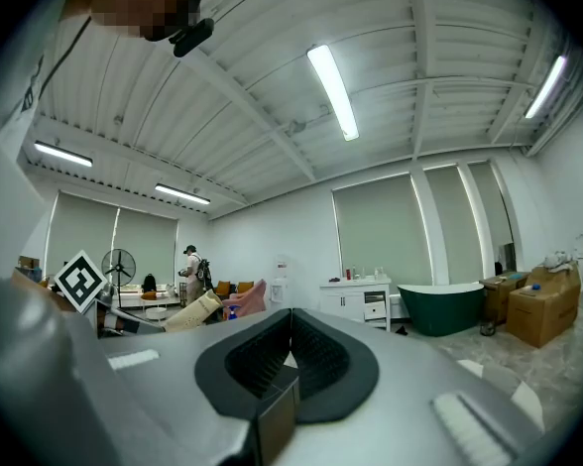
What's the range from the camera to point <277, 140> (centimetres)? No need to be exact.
around 177 centimetres
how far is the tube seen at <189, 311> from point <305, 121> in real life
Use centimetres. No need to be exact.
around 178 centimetres
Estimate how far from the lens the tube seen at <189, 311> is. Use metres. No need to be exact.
around 0.24 metres
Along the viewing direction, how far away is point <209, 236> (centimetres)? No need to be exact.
around 456 centimetres
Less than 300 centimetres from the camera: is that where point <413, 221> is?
yes
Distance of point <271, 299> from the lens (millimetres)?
around 2591 millimetres
